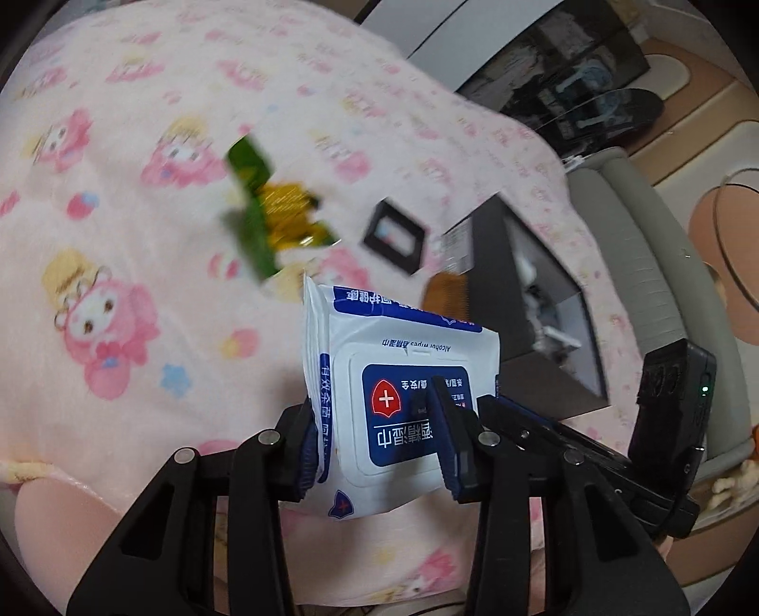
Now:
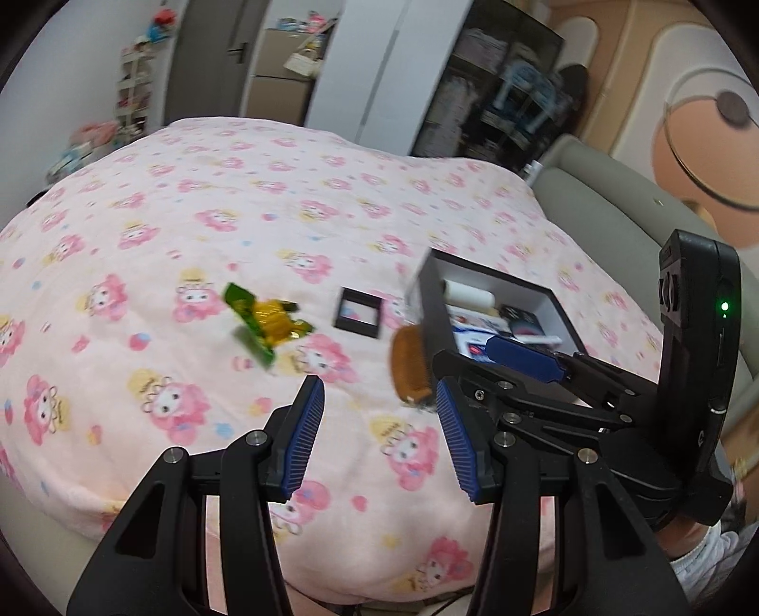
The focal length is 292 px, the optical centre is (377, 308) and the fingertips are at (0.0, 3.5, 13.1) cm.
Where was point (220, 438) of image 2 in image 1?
[168, 393]
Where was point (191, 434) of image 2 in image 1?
[122, 380]
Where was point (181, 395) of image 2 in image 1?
[117, 305]
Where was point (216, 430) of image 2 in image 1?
[163, 378]
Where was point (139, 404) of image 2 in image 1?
[52, 314]
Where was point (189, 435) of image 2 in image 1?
[119, 381]
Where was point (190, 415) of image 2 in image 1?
[126, 344]
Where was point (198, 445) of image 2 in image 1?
[131, 400]
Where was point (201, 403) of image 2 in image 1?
[146, 323]
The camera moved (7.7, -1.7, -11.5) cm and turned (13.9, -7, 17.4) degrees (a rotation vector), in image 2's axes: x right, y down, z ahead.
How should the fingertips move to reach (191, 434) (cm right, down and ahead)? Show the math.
Same point in image 1: (122, 380)
Lens distortion: significant, but it mostly cancels in the depth
Corrected for the turn = (122, 380) rotated by (-13.9, 7, -17.4) degrees = (196, 523)
Shift in y = 523 - 434 = 89 px
Pixels from centre = 523 - 308 = 215 px
Depth = (focal length × move down - pixels from centre × move ahead) / shift = (292 × (-1.7) - 215 × (-11.5)) / 89 = (-496.4 - (-2472.5)) / 89 = 1976.1 / 89 = 22.2 cm
Right of the camera ≈ -18.2 cm
Down from the camera ≈ 12.3 cm
Offset = (right, down, depth) - fingertips = (-18.2, 12.3, 22.2) - (0.0, 3.5, 13.1) = (-18.2, 8.8, 9.1) cm
Would the fingertips close on that exact spot? no
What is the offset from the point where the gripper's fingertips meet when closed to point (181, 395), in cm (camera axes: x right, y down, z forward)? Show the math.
Same point in image 1: (117, 305)
Lens distortion: too large to triangulate
Depth ≈ 25.1 cm
Right of the camera ≈ -21.0 cm
Down from the camera ≈ 9.4 cm
Offset = (right, down, depth) - fingertips = (-21.0, 9.4, 25.1) - (0.0, 3.5, 13.1) = (-21.0, 5.9, 12.0) cm
Would the fingertips close on that exact spot? no
